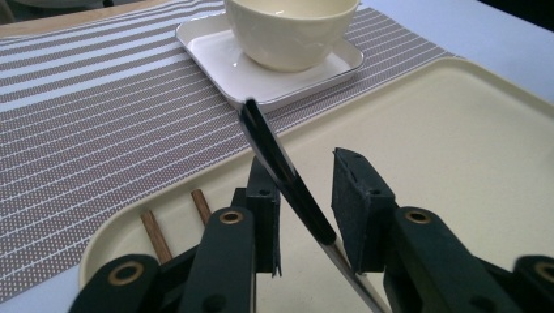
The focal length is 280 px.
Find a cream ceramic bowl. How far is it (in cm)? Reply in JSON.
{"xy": [288, 30], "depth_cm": 21.6}
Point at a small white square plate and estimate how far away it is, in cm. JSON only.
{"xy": [244, 81], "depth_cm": 26.1}
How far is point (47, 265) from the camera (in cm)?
15.1
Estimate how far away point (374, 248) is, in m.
0.080
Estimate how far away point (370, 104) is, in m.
0.252
